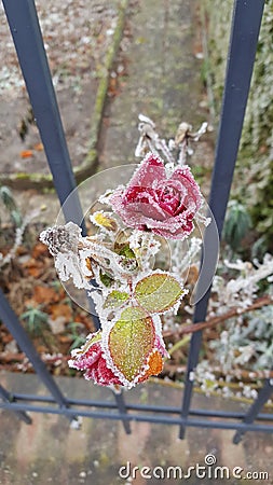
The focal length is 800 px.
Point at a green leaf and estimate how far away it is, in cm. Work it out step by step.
Pixel: (132, 342)
Edge pixels: (126, 378), (136, 307)
Size in the image = sqrt((136 - 126)^2 + (378 - 307)^2) = 72 px
Actual size: about 4.8 cm
Distance from the camera = focal length * actual size / size in the image = 800 * 4.8 / 72 = 53.3 cm
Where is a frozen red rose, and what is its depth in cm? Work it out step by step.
Pixel: (159, 199)
Edge pixels: (114, 191), (199, 207)
Size in the image = sqrt((199 - 114)^2 + (207 - 191)^2) = 86 px
Actual size: about 5.2 cm
Distance from the camera = focal length * actual size / size in the image = 800 * 5.2 / 86 = 48.4 cm
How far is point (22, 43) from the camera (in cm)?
49.9
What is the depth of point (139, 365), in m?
0.539
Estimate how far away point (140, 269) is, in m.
0.545
